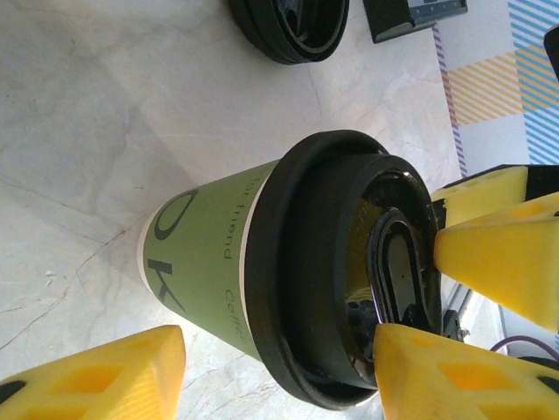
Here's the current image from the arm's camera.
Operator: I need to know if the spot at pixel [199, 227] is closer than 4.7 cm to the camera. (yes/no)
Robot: no
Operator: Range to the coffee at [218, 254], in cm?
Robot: roughly 10.4 cm
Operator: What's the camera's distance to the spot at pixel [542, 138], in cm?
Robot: roughly 50.1 cm
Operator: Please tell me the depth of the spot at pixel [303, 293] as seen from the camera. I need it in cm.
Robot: roughly 8.6 cm
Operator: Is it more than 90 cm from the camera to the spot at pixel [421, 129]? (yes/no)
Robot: no
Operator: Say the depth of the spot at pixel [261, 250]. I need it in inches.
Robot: roughly 3.4 in
